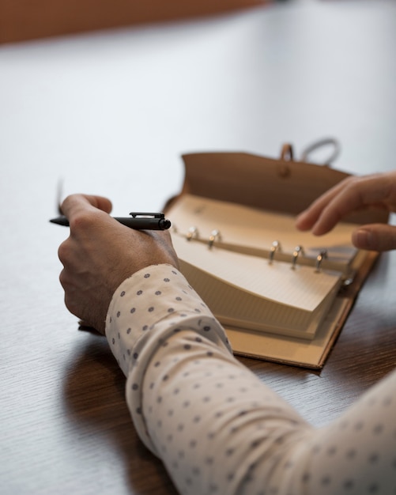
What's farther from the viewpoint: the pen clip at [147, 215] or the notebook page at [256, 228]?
notebook page
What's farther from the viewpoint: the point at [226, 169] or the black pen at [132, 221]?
point at [226, 169]
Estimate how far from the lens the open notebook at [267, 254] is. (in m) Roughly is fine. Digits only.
1.05
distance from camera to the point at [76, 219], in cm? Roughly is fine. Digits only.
92
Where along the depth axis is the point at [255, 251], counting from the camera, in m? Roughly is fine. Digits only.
1.06
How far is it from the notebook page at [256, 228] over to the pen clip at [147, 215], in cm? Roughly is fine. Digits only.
20
